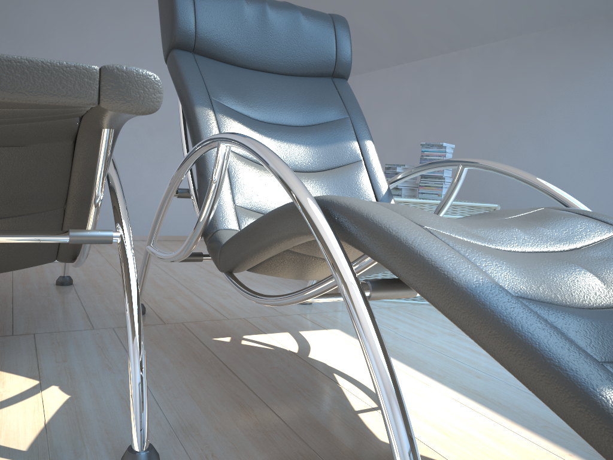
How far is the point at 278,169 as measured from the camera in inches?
37.7

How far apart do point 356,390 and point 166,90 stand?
3.31m

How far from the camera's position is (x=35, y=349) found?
1.63 metres

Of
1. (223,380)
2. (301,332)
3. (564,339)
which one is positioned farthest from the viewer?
(301,332)

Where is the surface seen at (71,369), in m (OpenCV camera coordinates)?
(-0.66, 0.39, 1.49)

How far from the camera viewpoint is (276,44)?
1.97 meters

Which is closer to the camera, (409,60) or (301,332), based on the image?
(301,332)

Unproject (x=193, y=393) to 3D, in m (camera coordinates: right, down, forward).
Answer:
(-0.30, 0.43, 1.38)

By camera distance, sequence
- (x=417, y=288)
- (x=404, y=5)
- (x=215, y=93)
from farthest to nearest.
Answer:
(x=404, y=5)
(x=215, y=93)
(x=417, y=288)

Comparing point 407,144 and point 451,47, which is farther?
point 407,144

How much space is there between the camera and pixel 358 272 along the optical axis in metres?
0.86

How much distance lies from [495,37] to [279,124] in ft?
6.86

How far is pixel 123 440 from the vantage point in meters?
1.12

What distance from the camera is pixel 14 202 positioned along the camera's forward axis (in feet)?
4.04

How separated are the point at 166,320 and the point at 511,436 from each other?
4.24 feet

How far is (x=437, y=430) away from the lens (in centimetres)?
127

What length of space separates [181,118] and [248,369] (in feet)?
2.77

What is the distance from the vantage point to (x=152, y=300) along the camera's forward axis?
2.33 metres

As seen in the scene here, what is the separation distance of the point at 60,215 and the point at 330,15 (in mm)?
1338

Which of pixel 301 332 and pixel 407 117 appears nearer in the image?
pixel 301 332

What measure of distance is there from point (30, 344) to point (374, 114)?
339cm

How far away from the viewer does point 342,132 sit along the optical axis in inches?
74.6

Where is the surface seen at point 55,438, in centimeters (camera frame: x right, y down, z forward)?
(-53, 44, 112)
